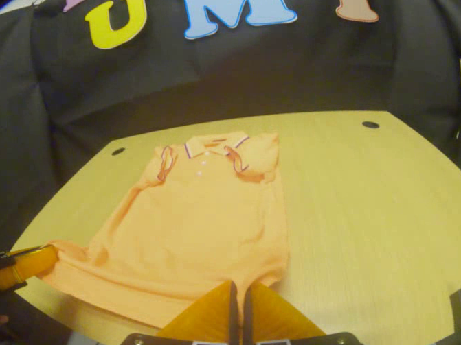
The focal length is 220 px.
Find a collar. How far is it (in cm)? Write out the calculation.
Position in the image: (205, 143)
Edge pixels: (184, 148), (242, 142)
Span in pixels = sqrt((242 - 184)^2 + (148 - 142)^2) = 58 px
True span: about 15.4 cm
Depth = focal length * true span / span in pixels = 220 * 15.4 / 58 = 58.4 cm
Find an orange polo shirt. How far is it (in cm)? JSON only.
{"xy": [190, 235], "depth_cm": 32.8}
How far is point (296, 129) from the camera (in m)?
0.57
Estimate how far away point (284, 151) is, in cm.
48.7
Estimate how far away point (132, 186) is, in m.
0.44
